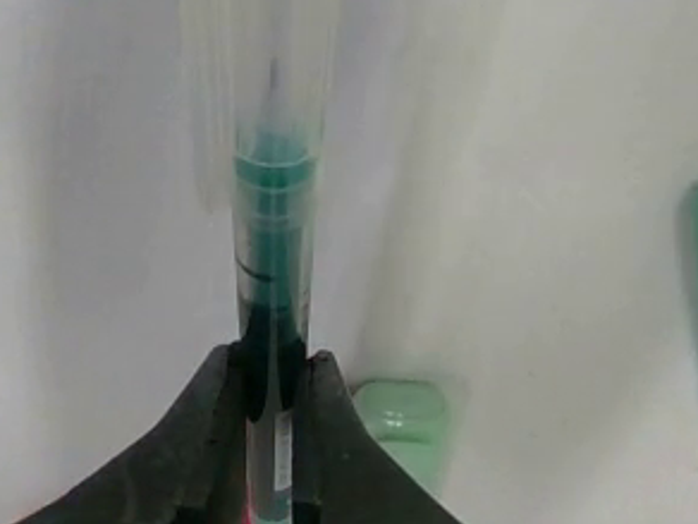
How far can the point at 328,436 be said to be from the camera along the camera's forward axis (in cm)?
10.5

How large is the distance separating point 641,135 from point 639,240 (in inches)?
1.01

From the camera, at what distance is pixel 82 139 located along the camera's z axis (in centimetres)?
17.8

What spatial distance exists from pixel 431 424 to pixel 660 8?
0.334 feet

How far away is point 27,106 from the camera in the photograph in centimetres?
17.3

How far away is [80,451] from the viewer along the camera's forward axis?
0.237m

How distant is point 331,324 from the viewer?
8.23 inches

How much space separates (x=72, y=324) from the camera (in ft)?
0.685

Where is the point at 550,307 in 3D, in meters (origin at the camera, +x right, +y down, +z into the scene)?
(0.044, 0.010, 0.206)

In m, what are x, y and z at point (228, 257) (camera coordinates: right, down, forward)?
(-0.025, -0.001, 0.196)

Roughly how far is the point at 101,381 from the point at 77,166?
0.061 m

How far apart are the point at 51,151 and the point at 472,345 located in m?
0.100

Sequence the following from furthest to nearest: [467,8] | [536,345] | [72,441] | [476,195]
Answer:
[72,441] → [536,345] → [476,195] → [467,8]

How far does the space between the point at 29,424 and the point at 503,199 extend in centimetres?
12.9

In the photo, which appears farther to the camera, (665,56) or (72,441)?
(72,441)

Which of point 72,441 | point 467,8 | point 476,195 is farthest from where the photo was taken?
point 72,441

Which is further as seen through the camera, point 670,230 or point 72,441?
point 72,441

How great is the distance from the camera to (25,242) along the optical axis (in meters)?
0.194

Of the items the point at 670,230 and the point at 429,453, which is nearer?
the point at 670,230

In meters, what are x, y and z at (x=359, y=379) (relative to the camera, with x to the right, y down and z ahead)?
(0.002, 0.027, 0.220)

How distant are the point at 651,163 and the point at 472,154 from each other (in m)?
0.035

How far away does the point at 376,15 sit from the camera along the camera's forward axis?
162mm

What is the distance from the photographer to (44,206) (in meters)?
0.188
